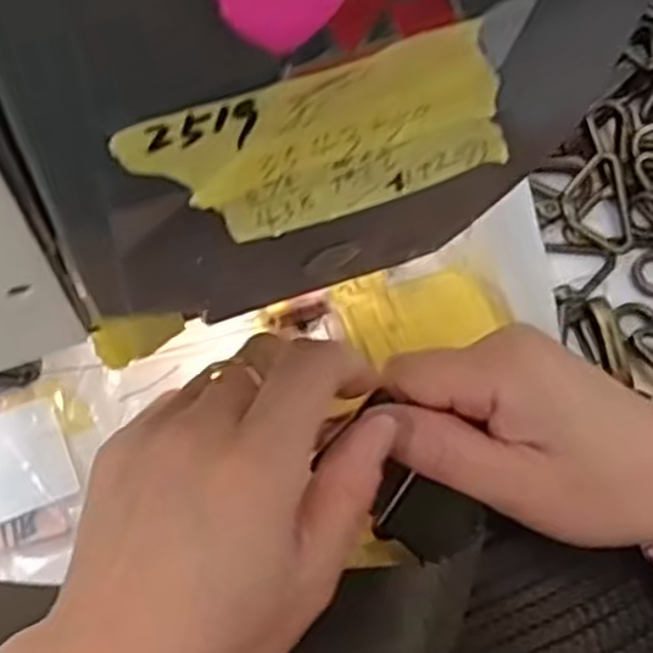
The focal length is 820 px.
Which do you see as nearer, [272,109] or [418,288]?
[272,109]

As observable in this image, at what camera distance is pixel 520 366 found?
24.9 cm

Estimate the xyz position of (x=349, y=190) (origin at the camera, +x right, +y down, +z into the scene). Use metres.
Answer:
(0.004, -0.025, 0.151)

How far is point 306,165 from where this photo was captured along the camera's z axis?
0.142 metres

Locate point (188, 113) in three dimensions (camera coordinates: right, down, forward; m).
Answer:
(-0.021, -0.032, 0.120)

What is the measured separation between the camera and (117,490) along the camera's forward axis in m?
0.222

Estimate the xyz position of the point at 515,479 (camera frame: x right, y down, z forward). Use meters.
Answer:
(0.055, 0.045, 0.248)

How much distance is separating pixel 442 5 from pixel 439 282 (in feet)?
0.725

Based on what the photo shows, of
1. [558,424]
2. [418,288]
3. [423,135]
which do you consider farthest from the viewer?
[418,288]

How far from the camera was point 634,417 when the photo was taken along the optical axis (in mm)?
254

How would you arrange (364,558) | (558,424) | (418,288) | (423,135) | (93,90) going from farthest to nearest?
(418,288), (364,558), (558,424), (423,135), (93,90)

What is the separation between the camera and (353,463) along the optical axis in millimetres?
236

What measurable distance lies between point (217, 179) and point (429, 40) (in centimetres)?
4.0

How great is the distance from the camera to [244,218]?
0.149 m

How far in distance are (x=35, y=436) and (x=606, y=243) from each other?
23.7 cm

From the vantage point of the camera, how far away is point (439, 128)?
5.77 inches

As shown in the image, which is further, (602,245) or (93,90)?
(602,245)

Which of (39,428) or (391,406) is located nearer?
(391,406)

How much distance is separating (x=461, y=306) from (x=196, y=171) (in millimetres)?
219

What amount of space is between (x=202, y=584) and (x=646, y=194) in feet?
0.813

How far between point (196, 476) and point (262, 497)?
0.061 feet

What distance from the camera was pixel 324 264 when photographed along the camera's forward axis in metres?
0.190

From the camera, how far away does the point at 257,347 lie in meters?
0.240
